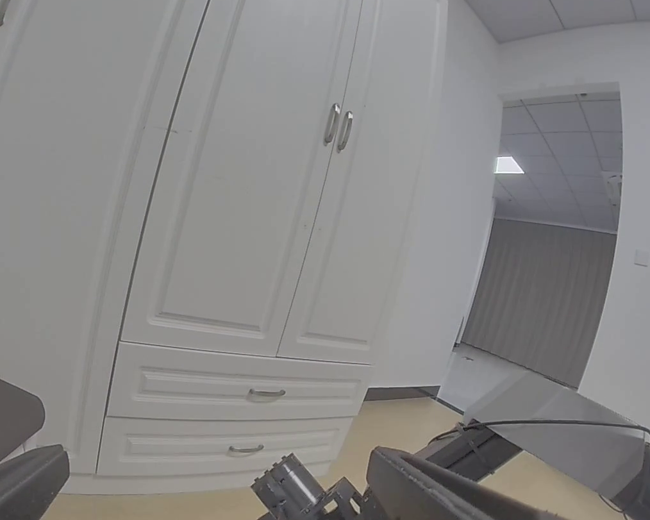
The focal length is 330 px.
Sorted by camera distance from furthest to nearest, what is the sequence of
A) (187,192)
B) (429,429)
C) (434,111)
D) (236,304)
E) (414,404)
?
(414,404) > (429,429) > (434,111) > (236,304) > (187,192)

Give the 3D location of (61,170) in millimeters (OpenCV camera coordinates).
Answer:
(-452, -174, 459)

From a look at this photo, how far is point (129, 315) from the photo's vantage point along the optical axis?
574 millimetres

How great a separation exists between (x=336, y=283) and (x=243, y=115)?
1.600 ft

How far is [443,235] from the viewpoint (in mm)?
2212

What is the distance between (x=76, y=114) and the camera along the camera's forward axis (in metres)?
0.462

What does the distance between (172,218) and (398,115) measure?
2.398ft

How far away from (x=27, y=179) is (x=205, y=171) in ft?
1.143

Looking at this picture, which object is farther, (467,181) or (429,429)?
(467,181)

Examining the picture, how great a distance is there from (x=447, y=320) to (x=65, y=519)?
2453mm

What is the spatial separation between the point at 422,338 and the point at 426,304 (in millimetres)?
242

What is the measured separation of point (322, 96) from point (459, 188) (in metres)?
1.715

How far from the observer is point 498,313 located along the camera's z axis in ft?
20.939

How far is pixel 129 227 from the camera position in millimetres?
554

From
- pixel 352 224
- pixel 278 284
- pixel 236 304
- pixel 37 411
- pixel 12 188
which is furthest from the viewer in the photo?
pixel 352 224

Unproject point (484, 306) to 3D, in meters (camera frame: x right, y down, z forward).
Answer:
(3.154, 0.842, 6.497)

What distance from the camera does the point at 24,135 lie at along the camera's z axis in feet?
1.328

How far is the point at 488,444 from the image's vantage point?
0.270m

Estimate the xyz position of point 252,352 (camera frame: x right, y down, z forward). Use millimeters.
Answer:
(-168, 224, 774)

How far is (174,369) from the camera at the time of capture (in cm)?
64.8

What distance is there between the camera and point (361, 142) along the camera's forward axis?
2.960 ft

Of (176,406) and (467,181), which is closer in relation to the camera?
(176,406)

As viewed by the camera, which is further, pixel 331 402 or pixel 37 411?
pixel 331 402
